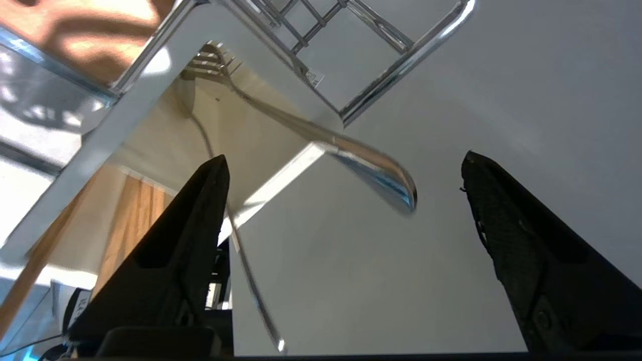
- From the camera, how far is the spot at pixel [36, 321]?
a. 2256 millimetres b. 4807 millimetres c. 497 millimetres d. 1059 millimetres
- d. 1059 millimetres
